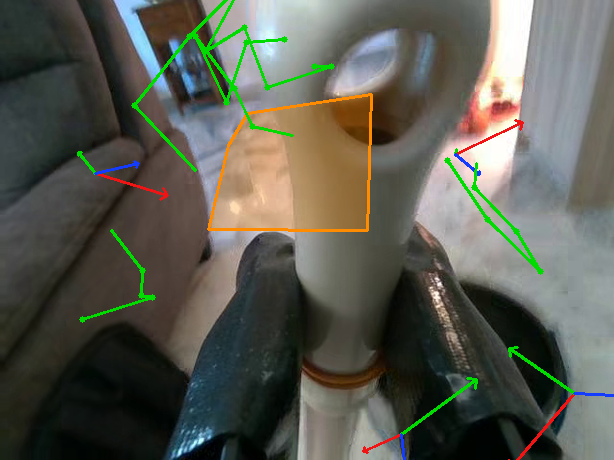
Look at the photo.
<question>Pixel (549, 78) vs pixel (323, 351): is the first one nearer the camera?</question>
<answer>No</answer>
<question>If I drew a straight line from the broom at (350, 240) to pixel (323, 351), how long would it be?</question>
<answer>3.1 cm</answer>
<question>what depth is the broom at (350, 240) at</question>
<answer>6.6 cm</answer>
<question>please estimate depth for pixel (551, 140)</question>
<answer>124.7 cm</answer>
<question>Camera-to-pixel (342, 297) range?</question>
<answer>7.3 cm</answer>
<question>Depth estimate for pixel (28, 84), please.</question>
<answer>85.4 cm</answer>
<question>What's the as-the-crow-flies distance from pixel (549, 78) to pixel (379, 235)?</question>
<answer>141.9 cm</answer>
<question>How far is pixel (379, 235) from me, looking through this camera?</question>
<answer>6.6 cm</answer>
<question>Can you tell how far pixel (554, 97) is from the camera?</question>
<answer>119.3 cm</answer>
